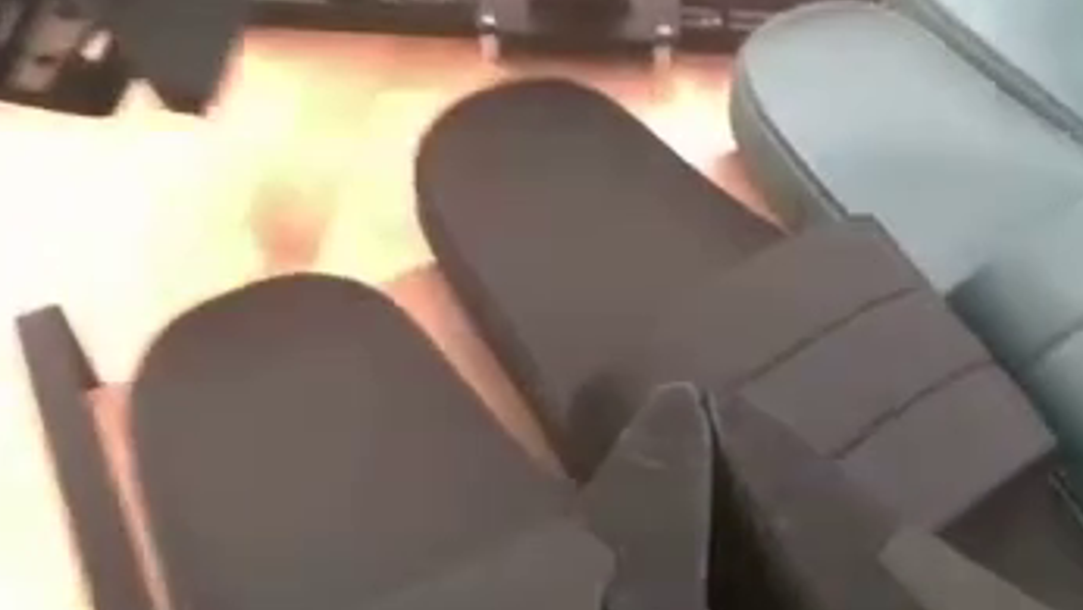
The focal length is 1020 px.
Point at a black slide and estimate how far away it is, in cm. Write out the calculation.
Pixel: (633, 289)
Edges: (420, 203), (1081, 519)
Size in pixels = sqrt((1081 - 420)^2 + (519 - 203)^2) = 733 px
Actual size ≈ 17.6 cm
Distance from the camera = focal length * actual size / size in pixels = 1020 * 17.6 / 733 = 24.5 cm
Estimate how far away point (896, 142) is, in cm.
30.1
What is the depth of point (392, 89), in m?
0.61
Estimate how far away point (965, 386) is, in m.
0.20
